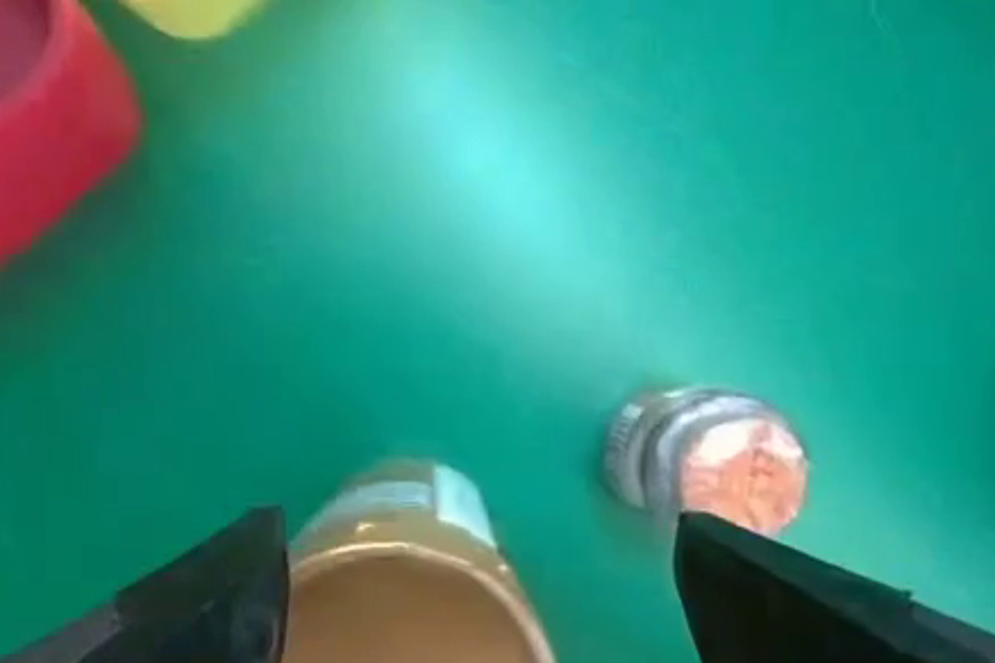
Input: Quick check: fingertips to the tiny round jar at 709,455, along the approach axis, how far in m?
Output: 0.059 m
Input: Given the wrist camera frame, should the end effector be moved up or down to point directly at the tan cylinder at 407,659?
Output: down
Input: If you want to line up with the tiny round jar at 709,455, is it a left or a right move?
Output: right
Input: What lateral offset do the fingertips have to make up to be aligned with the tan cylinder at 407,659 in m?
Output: left 0.012 m
